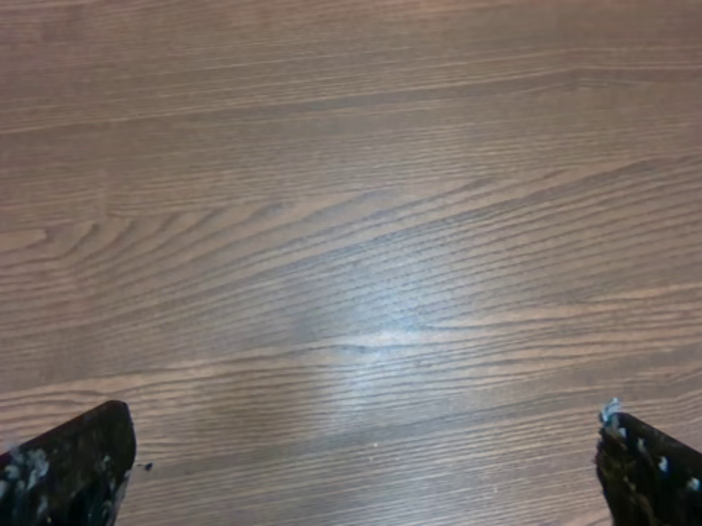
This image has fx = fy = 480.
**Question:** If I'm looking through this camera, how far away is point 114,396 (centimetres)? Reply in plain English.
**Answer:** The z-distance from the camera to point 114,396 is 36.3 centimetres.

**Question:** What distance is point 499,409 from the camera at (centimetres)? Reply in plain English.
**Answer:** The camera is separated from point 499,409 by 37.3 centimetres.

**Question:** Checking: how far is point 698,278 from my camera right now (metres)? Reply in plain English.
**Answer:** Point 698,278 has a depth from the camera of 0.407 metres.

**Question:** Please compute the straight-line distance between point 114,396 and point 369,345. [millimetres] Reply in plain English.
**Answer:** Point 369,345 lies at a distance from point 114,396 of about 195 millimetres.

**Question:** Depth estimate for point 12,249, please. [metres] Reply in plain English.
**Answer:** From the lens, point 12,249 is about 0.386 metres away.

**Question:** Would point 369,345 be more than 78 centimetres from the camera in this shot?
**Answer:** no

